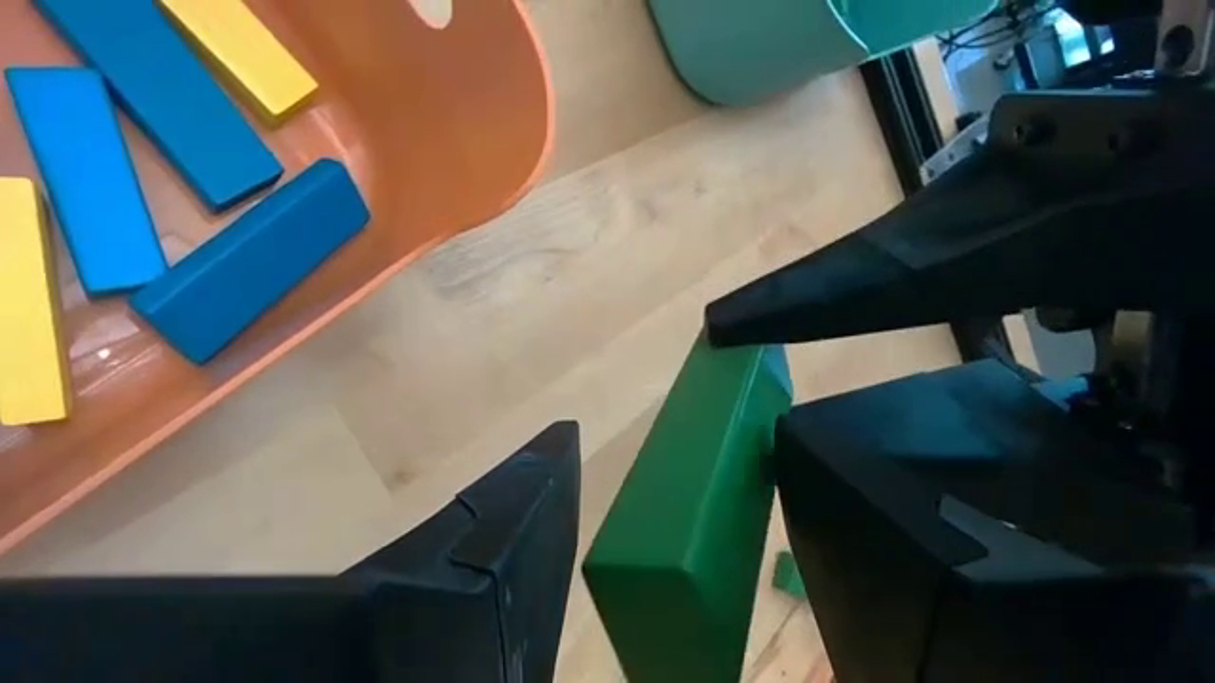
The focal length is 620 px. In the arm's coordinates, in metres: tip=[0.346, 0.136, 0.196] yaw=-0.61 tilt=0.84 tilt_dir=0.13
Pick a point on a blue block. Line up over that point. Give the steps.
Blue block: pixel (120, 31)
Going straight down, the gripper lands at: (669, 454)
Error right in the image ~ -0.090 m
Error up in the image ~ 0.147 m
Image right, in the arm's axes = (cos(yaw), sin(yaw)) = (cos(-0.61), sin(-0.61)) = (0.820, -0.573)
Image up, in the arm's axes = (-sin(yaw), cos(yaw)) = (0.573, 0.820)
Move = error right * image right + error up * image up = -0.090 * (0.820, -0.573) + 0.147 * (0.573, 0.820) = (0.010, 0.172) m
Target = tip + move = (0.346, 0.136) + (0.010, 0.172) = (0.356, 0.308) m
Distance to move = sqrt(0.010**2 + 0.172**2) = 0.172 m
Lined up already (within 0.02 m)? 0.172 >= 0.02, so no
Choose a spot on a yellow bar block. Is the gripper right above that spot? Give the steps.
Yellow bar block: pixel (238, 29)
Going straight down, the gripper lands at: (669, 454)
Error right in the image ~ -0.057 m
Error up in the image ~ 0.163 m
Image right, in the arm's axes = (cos(yaw), sin(yaw)) = (cos(-0.61), sin(-0.61)) = (0.820, -0.573)
Image up, in the arm's axes = (-sin(yaw), cos(yaw)) = (0.573, 0.820)
Move = error right * image right + error up * image up = -0.057 * (0.820, -0.573) + 0.163 * (0.573, 0.820) = (0.047, 0.166) m
Target = tip + move = (0.346, 0.136) + (0.047, 0.166) = (0.393, 0.302) m
Distance to move = sqrt(0.047**2 + 0.166**2) = 0.173 m
Lined up (within 0.02 m)? 0.173 >= 0.02, so no
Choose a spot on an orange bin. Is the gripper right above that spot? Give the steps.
Orange bin: pixel (431, 110)
Going straight down, the gripper lands at: (669, 454)
Error right in the image ~ 0.004 m
Error up in the image ~ 0.129 m
Image right, in the arm's axes = (cos(yaw), sin(yaw)) = (cos(-0.61), sin(-0.61)) = (0.820, -0.573)
Image up, in the arm's axes = (-sin(yaw), cos(yaw)) = (0.573, 0.820)
Move = error right * image right + error up * image up = 0.004 * (0.820, -0.573) + 0.129 * (0.573, 0.820) = (0.077, 0.103) m
Target = tip + move = (0.346, 0.136) + (0.077, 0.103) = (0.423, 0.239) m
Distance to move = sqrt(0.077**2 + 0.103**2) = 0.129 m
Lined up (within 0.02 m)? 0.129 >= 0.02, so no
